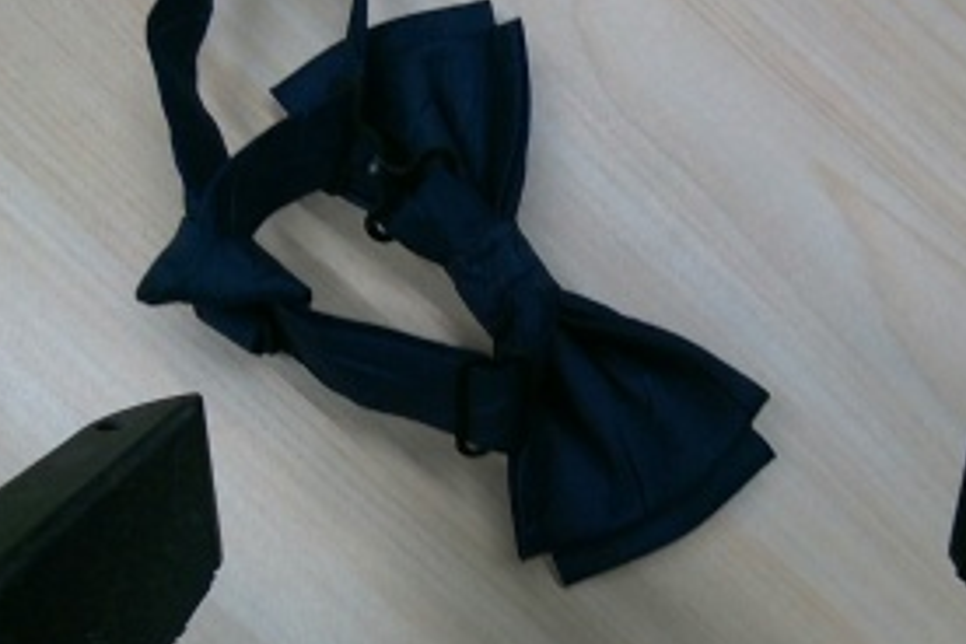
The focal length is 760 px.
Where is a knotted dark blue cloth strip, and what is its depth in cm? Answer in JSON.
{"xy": [614, 411], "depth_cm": 14.3}
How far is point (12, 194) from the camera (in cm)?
15.4
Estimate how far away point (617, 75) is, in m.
0.166
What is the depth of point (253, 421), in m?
0.153
